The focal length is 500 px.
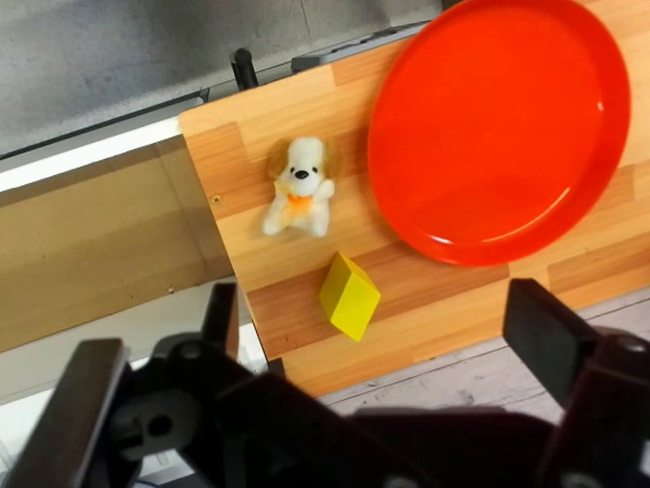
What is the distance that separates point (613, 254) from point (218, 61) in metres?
0.647

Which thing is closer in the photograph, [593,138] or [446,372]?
[593,138]

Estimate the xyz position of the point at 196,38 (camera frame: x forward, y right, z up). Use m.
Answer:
(0.792, -0.209, 0.332)

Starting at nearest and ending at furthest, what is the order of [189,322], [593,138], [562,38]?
[562,38]
[593,138]
[189,322]

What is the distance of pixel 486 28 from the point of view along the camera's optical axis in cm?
32.4

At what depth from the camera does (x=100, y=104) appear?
80.0 centimetres

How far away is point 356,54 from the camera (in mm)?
320

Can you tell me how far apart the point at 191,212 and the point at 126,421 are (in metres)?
0.338

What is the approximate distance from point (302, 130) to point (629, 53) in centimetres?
23.2

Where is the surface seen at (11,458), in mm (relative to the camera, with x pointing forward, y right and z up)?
(370, -243, -167)

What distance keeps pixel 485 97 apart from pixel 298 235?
0.521ft

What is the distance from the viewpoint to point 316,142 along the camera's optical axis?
1.042ft

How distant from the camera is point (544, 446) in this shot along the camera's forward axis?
0.083 m

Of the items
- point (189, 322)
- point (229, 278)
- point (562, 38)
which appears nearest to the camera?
point (562, 38)

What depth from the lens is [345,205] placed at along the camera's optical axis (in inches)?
13.99

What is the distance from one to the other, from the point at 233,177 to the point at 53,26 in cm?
62.7

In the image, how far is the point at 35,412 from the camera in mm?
360

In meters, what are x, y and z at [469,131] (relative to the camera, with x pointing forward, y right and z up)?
(0.353, 0.099, 0.078)

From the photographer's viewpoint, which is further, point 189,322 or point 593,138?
point 189,322

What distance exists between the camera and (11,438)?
364mm

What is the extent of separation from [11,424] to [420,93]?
0.383m

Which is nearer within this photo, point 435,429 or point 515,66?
point 435,429

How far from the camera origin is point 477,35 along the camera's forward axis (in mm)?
327
